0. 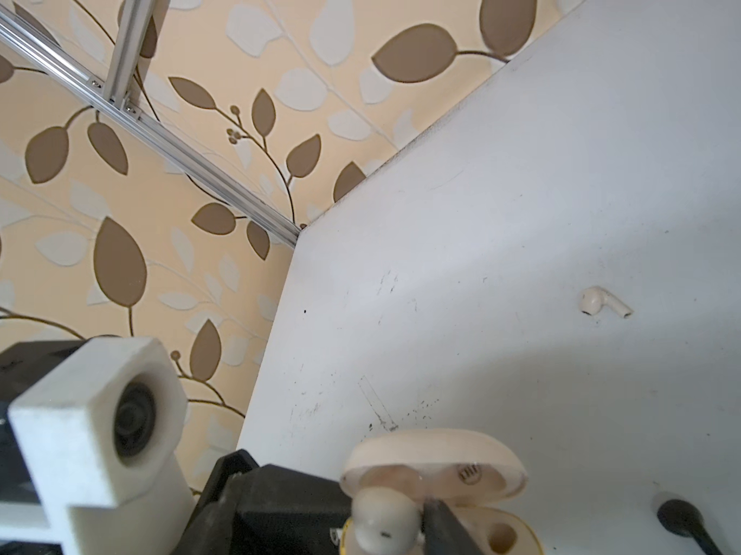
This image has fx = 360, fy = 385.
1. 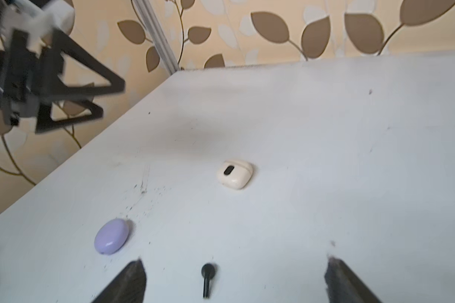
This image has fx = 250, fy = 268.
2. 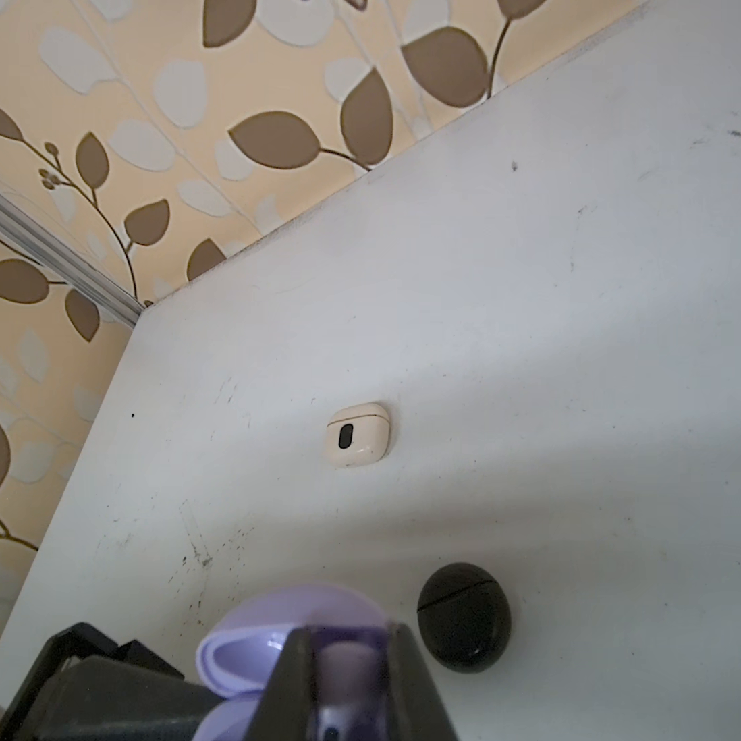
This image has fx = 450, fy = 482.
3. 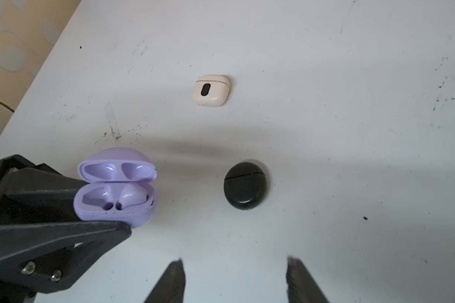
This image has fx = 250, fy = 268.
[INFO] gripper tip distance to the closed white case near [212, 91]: 272 mm
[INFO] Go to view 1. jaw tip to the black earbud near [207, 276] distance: 207 mm
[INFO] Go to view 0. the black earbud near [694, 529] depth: 171 mm
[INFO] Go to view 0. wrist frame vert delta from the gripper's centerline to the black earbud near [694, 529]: 75 mm down
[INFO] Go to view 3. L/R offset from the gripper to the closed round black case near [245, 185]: 15 mm right
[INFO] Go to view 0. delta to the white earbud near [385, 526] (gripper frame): 17 mm right, 2 mm down, 0 mm forward
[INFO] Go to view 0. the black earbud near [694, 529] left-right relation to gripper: right
